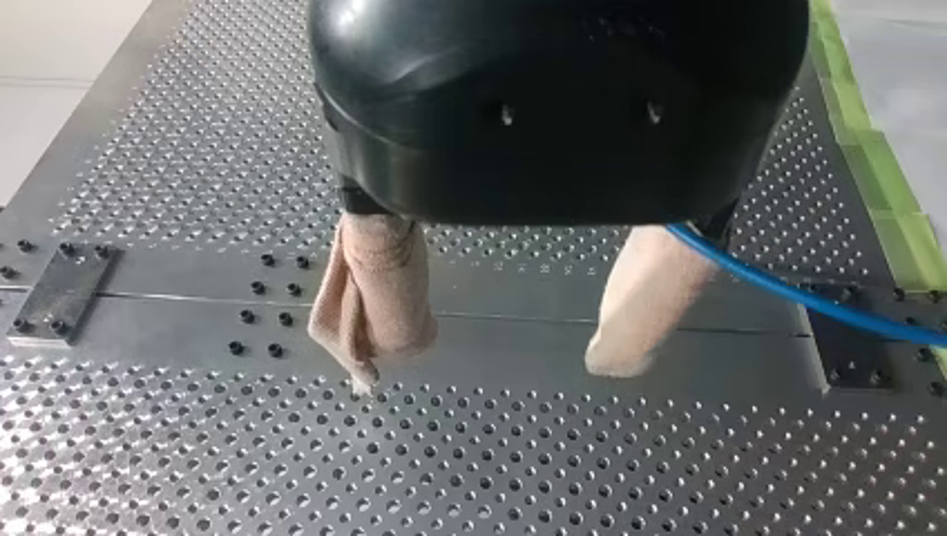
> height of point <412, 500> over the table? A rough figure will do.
0 cm
